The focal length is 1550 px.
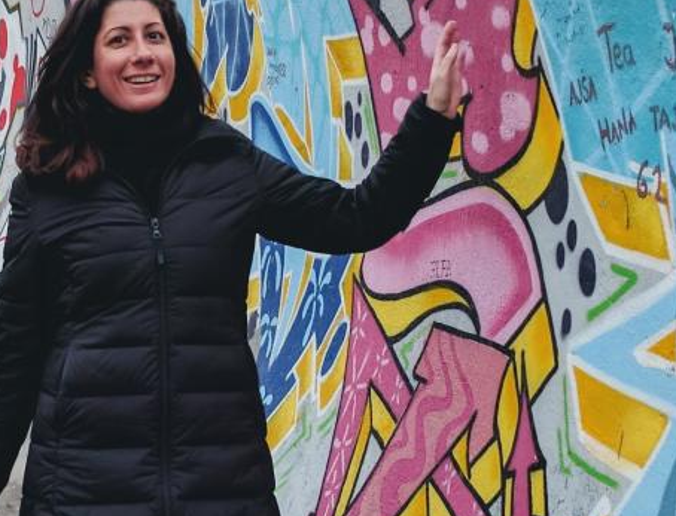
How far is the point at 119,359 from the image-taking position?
10.0 ft

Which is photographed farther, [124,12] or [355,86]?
[355,86]

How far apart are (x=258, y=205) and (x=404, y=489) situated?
1002 mm

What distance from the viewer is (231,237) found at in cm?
319

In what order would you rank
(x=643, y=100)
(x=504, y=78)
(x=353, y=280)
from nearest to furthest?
(x=643, y=100)
(x=504, y=78)
(x=353, y=280)

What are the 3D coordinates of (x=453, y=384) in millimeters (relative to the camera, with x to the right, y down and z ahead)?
(278, 306, 3757)

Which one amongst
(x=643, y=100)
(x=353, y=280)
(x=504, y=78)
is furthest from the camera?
(x=353, y=280)

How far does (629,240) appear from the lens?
119 inches

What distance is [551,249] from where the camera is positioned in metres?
3.32

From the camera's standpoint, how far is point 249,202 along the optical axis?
3.24 meters

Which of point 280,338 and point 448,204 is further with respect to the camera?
point 280,338

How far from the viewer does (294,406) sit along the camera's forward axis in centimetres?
487

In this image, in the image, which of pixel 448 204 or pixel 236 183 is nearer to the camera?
pixel 236 183

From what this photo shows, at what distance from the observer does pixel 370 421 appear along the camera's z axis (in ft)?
13.8

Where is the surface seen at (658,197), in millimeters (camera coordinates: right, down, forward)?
(596, -113, 2907)

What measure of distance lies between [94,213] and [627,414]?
113 cm

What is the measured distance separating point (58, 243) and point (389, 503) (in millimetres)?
1264

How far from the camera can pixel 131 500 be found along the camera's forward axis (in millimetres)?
3014

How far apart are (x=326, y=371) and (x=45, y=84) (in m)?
1.64

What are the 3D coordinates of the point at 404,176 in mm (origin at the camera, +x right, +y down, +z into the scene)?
(134, -166, 3152)

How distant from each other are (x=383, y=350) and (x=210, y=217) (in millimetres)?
1146

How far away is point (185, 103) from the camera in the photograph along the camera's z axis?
3.30 m

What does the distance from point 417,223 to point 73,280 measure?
1172 millimetres
